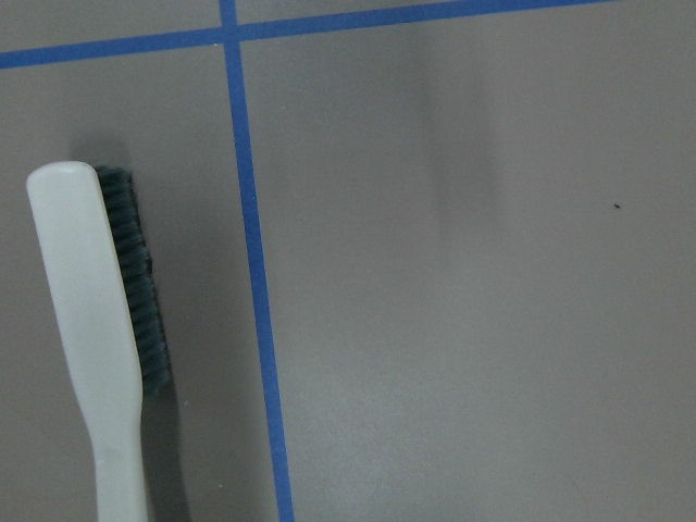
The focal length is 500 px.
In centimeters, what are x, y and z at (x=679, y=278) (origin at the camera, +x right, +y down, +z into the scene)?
(21.3, 1.3, 32.4)

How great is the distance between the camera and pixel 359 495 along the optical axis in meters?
0.332

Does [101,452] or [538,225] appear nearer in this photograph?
[101,452]

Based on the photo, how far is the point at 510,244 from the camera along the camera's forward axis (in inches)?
12.70

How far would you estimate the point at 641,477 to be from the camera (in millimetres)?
331

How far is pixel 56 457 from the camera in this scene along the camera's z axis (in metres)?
0.331

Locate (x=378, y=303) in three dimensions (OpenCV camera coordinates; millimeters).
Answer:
(19, 29, 325)

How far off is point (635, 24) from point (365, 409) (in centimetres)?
29.9

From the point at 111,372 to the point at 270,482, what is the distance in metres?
0.128

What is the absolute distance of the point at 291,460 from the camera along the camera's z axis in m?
0.331

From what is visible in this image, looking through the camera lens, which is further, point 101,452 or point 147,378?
point 147,378

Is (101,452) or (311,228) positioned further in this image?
(311,228)

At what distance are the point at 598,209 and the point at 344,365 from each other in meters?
0.192

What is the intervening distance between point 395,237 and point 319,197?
55mm

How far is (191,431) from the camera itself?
32.9cm

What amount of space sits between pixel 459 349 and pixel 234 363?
0.481 feet

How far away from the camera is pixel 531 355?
1.072 feet

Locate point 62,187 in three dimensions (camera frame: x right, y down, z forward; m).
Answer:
(-0.154, -0.039, 0.270)

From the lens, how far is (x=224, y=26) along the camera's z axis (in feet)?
1.031

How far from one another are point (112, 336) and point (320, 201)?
144 millimetres

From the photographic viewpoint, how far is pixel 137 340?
1.010 ft
